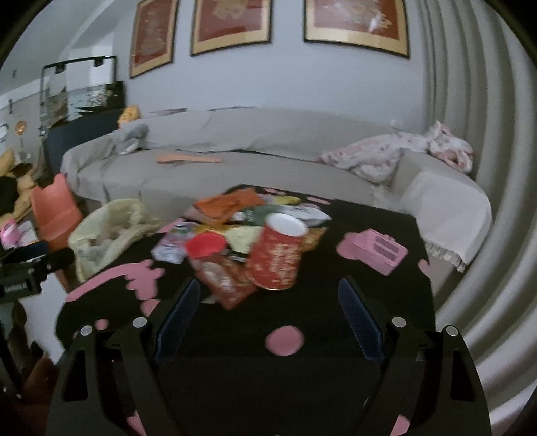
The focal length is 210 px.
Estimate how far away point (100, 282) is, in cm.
26.8
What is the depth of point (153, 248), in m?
0.37
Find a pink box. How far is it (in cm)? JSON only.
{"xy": [379, 252], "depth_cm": 31.2}
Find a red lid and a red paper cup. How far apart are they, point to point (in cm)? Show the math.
Red lid: at (205, 245), depth ≈ 32.0 cm
Red paper cup: at (277, 255), depth ≈ 24.8 cm
Difference in the image plane ≈ 11.2 cm
Depth difference = 32.0 − 24.8 = 7.2 cm
Straight-line distance = √(difference in the image plane² + depth difference²) = √(11.2² + 7.2²) = 13.3 cm
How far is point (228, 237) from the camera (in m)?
0.32
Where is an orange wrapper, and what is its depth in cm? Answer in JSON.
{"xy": [228, 205], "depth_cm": 39.9}
